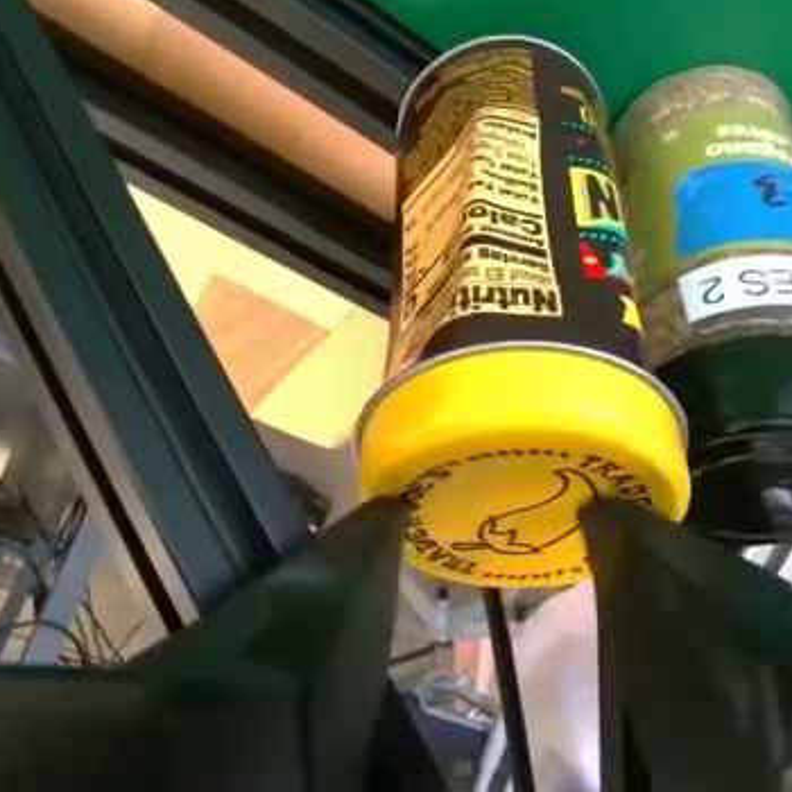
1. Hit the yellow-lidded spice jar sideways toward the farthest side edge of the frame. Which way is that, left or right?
Left.
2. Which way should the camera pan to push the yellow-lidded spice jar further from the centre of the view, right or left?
Left.
